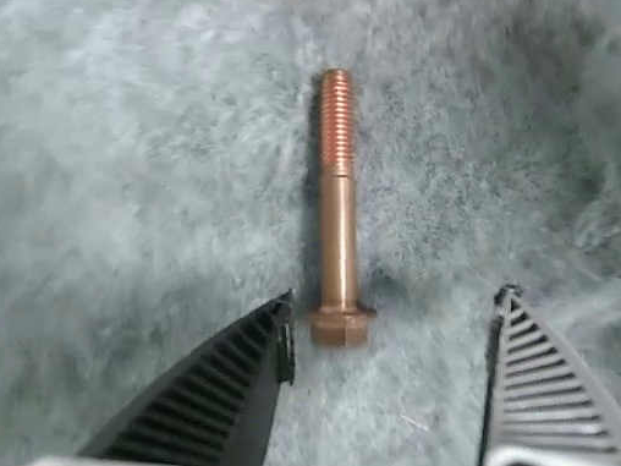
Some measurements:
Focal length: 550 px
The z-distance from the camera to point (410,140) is 149 mm.
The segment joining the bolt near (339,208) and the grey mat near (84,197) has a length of 78 mm.
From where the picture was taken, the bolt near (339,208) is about 143 mm away.
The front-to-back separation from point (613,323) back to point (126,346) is 24 mm.
